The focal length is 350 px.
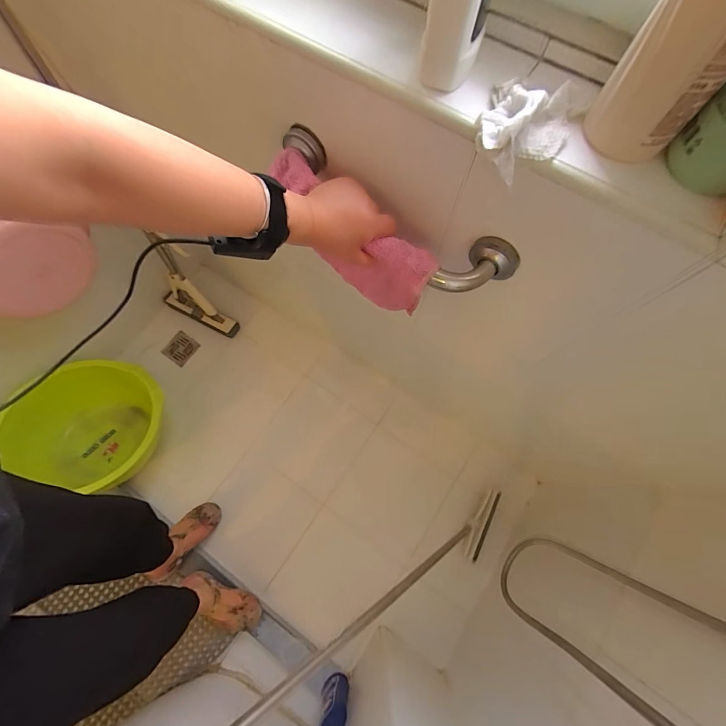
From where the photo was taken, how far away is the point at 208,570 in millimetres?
1054

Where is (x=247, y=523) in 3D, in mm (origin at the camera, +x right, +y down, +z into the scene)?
(-385, 534, 1162)

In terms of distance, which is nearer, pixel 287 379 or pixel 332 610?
pixel 332 610

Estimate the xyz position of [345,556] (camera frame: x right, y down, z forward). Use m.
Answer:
(-0.056, 0.615, 1.113)

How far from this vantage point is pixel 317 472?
124.7 cm

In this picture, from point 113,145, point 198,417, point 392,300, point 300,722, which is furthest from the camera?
point 198,417

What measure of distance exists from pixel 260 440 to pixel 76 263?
76.2 cm

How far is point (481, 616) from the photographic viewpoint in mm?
991

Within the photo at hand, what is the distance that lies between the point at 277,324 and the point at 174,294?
401mm

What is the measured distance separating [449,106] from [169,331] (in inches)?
52.01

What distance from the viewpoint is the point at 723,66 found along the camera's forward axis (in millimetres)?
218

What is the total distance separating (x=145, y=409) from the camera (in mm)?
1262

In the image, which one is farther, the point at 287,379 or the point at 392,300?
the point at 287,379

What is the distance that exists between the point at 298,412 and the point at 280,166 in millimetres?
1005

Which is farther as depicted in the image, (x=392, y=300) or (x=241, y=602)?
(x=241, y=602)

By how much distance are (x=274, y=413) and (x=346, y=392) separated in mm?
292

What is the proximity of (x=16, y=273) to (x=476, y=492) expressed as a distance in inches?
50.48

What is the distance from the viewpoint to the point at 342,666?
983 mm

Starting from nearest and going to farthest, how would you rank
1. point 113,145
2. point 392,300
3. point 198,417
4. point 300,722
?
point 113,145 < point 392,300 < point 300,722 < point 198,417

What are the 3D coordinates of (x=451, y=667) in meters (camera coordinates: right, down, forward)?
(0.245, 0.838, 0.962)

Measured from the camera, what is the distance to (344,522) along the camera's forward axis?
116.7 centimetres

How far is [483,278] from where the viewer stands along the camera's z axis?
40.7 cm

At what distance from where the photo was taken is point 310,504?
1201mm
